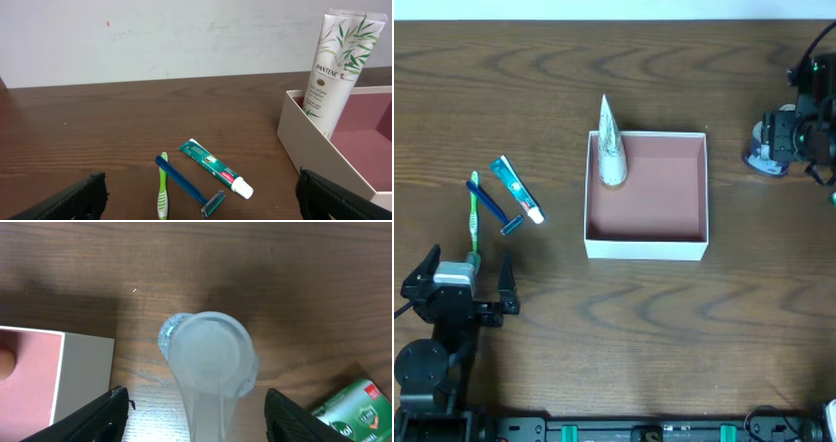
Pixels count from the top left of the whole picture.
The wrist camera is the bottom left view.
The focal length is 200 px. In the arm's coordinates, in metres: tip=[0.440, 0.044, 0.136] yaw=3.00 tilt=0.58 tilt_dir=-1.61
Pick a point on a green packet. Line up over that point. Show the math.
Green packet: pixel (352, 409)
Spot straight below the gripper: (193, 403)
Offset right in the picture ≈ 0.151 m
Offset up in the picture ≈ -0.028 m
Picture right, in the arm's axes = (cos(yaw), sin(yaw)) = (cos(3.00), sin(3.00)) = (-0.990, 0.141)
Picture up, in the arm's axes = (-sin(yaw), cos(yaw)) = (-0.141, -0.990)
Move = offset right × picture right + offset up × picture up = 0.151 × (-0.990, 0.141) + (-0.028) × (-0.141, -0.990) = (-0.146, 0.049) m
Target = tip + move = (0.440, 0.044) + (-0.146, 0.049) = (0.294, 0.093) m
Length of the move = √((-0.146)² + 0.049²) = 0.154 m
Lined up before moving (within 0.02 m)? 0.154 ≥ 0.02, so no
